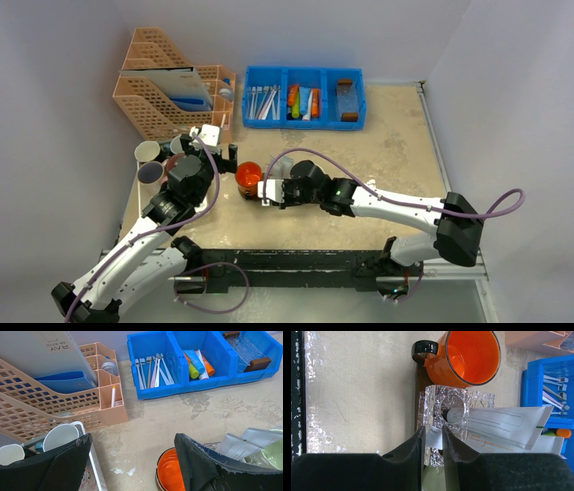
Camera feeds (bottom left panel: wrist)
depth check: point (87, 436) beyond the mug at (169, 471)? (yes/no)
No.
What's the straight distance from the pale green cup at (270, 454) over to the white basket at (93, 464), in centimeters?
39.2 centimeters.
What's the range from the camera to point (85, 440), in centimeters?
13.3 centimeters.
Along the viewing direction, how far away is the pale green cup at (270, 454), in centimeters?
31.7 centimeters.
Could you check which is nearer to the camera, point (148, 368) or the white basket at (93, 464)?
The white basket at (93, 464).
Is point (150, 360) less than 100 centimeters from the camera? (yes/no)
Yes.
